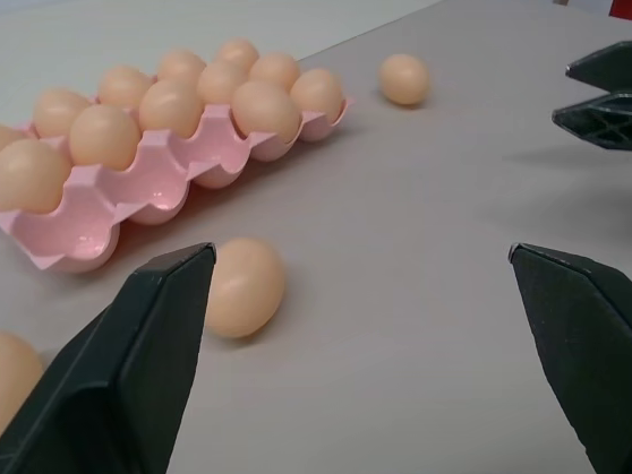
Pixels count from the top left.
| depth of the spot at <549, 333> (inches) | 3.4 |
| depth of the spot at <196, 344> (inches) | 3.5 |
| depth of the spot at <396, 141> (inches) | 13.3 |
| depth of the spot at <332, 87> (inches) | 12.4 |
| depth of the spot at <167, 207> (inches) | 9.5 |
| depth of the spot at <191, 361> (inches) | 3.4 |
